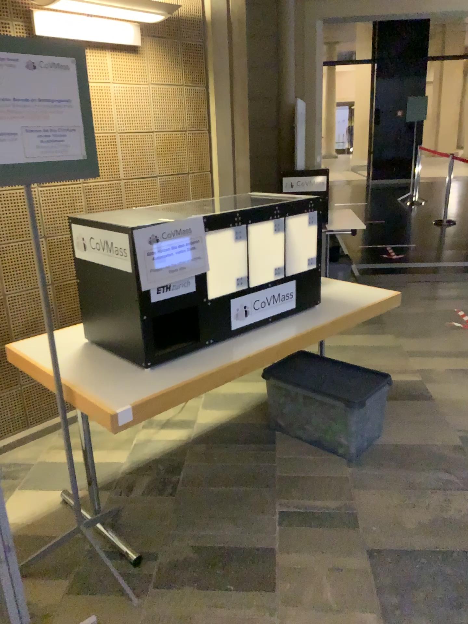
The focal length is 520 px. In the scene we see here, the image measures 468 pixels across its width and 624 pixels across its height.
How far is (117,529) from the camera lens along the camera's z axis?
2121mm

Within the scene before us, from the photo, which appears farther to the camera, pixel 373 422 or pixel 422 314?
pixel 422 314

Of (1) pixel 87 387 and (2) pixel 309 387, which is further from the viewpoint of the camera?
(2) pixel 309 387

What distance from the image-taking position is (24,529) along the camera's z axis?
2.14m

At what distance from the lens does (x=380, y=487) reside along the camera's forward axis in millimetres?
2332

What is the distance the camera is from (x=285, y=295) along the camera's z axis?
231 cm

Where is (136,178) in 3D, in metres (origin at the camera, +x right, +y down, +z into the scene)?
(-0.56, -0.74, 3.01)

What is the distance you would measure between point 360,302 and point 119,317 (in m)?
1.22

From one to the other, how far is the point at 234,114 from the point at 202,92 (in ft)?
0.88

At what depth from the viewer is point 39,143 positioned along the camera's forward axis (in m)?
1.56

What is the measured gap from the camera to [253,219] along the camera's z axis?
2.09 meters

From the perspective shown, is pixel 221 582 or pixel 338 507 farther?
pixel 338 507

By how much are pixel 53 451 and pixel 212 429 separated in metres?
0.83

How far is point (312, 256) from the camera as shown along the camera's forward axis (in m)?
2.40

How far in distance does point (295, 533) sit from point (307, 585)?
254 millimetres

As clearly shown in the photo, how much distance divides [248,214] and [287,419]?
1.22 metres

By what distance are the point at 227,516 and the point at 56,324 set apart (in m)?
1.39

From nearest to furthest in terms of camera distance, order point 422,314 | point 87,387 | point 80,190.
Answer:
1. point 87,387
2. point 80,190
3. point 422,314

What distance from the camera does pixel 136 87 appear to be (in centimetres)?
290

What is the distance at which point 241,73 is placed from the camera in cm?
349

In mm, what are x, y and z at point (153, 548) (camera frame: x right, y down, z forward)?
(-309, 946, 2027)

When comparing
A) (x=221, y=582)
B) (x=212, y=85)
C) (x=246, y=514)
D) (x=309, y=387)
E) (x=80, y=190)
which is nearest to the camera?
(x=221, y=582)

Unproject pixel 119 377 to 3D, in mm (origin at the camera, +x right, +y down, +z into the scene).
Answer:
(-396, 253, 1816)
